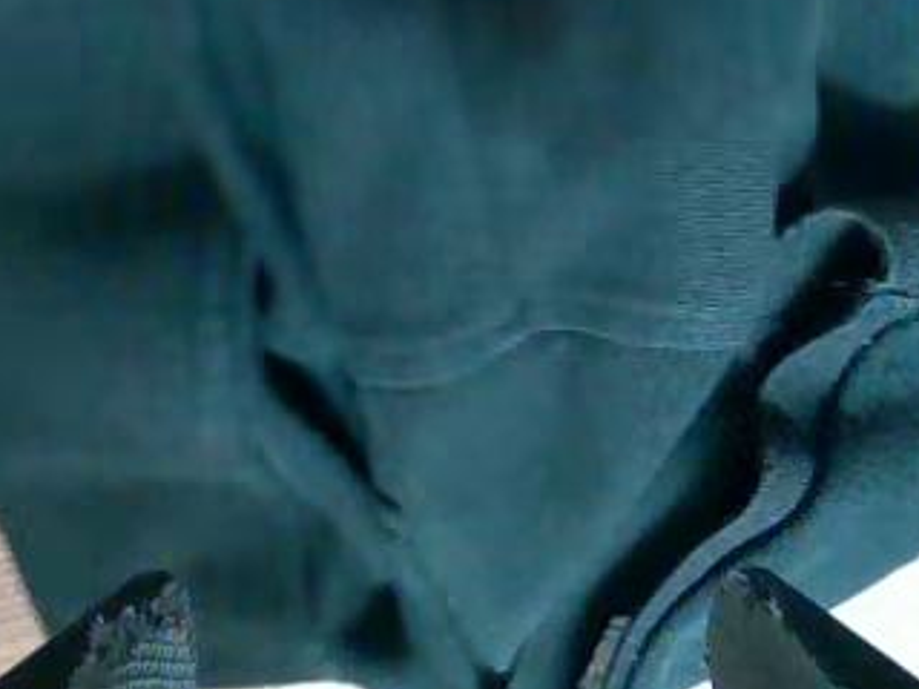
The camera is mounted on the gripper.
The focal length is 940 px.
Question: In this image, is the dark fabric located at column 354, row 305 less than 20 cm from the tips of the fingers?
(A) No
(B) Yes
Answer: (B)

